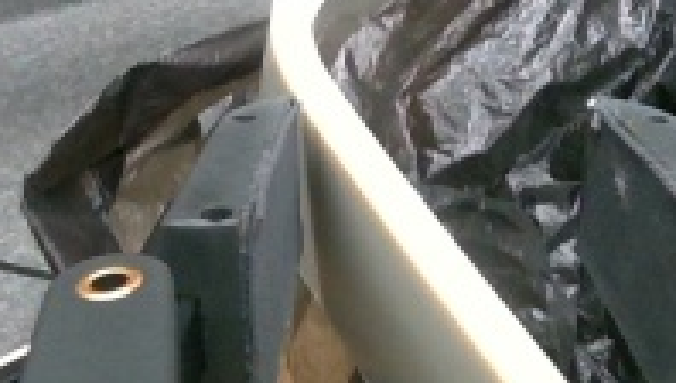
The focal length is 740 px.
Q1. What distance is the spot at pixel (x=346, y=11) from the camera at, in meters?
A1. 0.120 meters

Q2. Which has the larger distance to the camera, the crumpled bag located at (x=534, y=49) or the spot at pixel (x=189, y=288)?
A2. the crumpled bag located at (x=534, y=49)

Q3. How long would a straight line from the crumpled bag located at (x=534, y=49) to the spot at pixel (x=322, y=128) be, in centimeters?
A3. 6.3 centimeters

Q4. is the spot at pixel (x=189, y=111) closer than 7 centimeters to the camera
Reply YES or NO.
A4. NO

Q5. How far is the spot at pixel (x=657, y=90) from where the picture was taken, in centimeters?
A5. 14.2 centimeters

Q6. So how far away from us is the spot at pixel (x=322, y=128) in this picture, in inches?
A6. 3.4 inches

